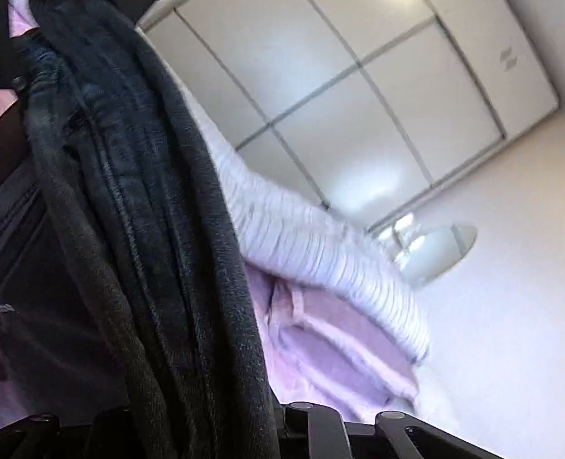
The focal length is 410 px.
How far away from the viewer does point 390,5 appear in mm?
1961

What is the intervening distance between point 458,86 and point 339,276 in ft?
5.442

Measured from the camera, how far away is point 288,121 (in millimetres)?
2118

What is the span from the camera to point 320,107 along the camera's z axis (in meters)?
2.104

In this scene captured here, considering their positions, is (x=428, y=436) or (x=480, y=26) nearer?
(x=428, y=436)

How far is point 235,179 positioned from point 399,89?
1478mm

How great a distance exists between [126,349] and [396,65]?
2282mm

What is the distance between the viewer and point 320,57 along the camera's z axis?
6.654ft

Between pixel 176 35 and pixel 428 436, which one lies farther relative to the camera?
pixel 176 35

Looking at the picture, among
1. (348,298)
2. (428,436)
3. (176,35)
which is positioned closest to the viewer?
(428,436)

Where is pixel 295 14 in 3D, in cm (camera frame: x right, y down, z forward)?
(10.7, -112.9, 195.5)

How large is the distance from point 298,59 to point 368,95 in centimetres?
40.8

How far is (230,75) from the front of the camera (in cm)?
203.4

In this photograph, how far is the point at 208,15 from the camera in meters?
1.926

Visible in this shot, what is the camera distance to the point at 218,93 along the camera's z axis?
2059 millimetres

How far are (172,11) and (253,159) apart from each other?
3.007 ft

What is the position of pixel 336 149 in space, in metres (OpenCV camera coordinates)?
(0.292, -0.430, 2.168)

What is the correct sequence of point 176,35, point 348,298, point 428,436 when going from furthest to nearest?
point 176,35, point 348,298, point 428,436

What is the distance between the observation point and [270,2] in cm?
192.8

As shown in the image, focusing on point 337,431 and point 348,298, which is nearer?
point 337,431

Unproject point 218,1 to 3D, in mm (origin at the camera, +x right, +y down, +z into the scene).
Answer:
(-279, -1209, 1908)

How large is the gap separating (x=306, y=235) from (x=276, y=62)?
1.315m

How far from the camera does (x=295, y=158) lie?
2.178 meters
